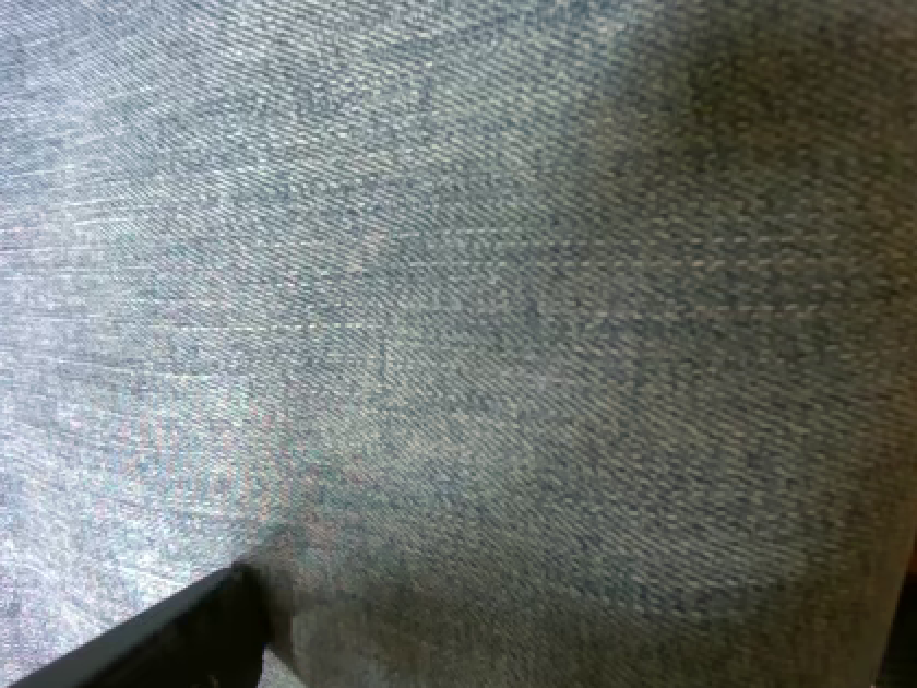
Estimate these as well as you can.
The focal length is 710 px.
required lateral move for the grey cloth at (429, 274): left
